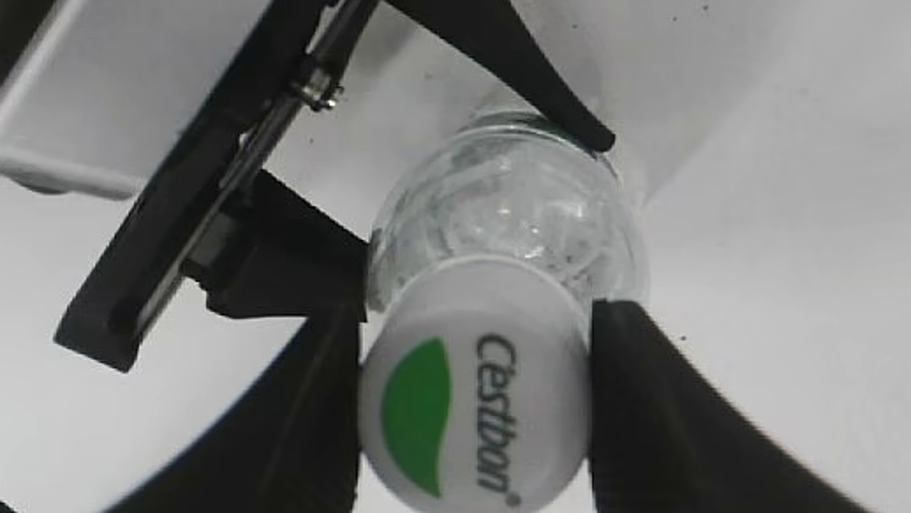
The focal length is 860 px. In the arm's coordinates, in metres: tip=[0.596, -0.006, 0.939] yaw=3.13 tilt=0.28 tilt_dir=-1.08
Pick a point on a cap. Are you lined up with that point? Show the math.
Cap: at (474, 413)
Going straight down, the gripper lands at: (478, 367)
Gap right in the image: about 0.001 m
Gap up in the image: about -0.001 m
Image right, in the arm's axes = (cos(yaw), sin(yaw)) = (cos(3.13), sin(3.13)) = (-1.000, 0.012)
Image up, in the arm's axes = (-sin(yaw), cos(yaw)) = (-0.012, -1.000)
Move = gap right * image right + gap up * image up = 0.001 * (-1.000, 0.012) + (-0.001) * (-0.012, -1.000) = (-0.001, 0.001) m
New position = tip + move = (0.596, -0.006) + (-0.001, 0.001) = (0.595, -0.005) m
Distance to move = sqrt((-0.001)^2 + 0.001^2) = 0.001 m
Lined up (within 0.02 m)? 0.001 < 0.02, so yes
